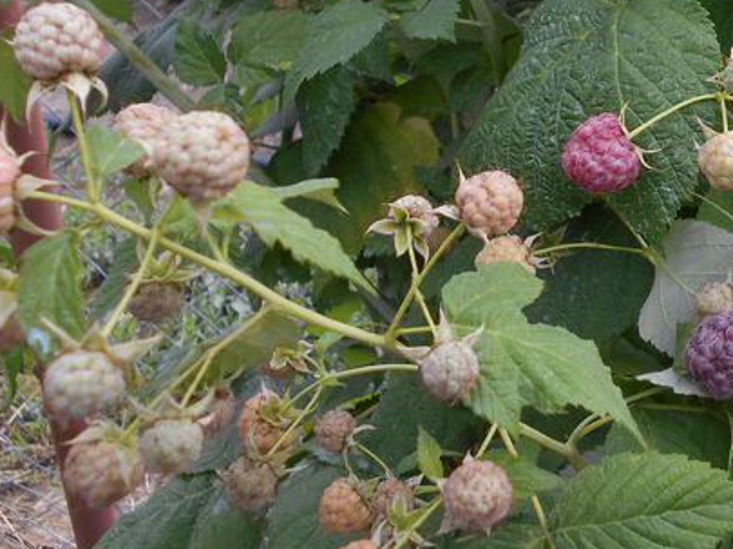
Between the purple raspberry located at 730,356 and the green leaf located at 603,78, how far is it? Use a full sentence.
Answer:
The estimated distance from the purple raspberry located at 730,356 to the green leaf located at 603,78 is 67 millimetres.
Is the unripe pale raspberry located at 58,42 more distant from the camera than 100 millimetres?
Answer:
Yep
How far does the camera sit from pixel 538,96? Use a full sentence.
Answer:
Looking through the camera, pixel 538,96 is about 392 millimetres away.
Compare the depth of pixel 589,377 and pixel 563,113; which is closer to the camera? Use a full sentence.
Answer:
Of pixel 589,377 and pixel 563,113, the camera is closer to pixel 589,377.
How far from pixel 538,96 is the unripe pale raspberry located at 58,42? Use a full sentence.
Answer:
Taking depth into account, the unripe pale raspberry located at 58,42 and pixel 538,96 are 115 millimetres apart.
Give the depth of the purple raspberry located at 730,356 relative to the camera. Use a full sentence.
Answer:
The purple raspberry located at 730,356 appears at a camera distance of 359 millimetres.
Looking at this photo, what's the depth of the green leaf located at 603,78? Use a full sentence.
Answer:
The green leaf located at 603,78 appears at a camera distance of 388 millimetres.
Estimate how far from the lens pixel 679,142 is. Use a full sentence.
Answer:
Seen from the camera, pixel 679,142 lies at a depth of 376 millimetres.
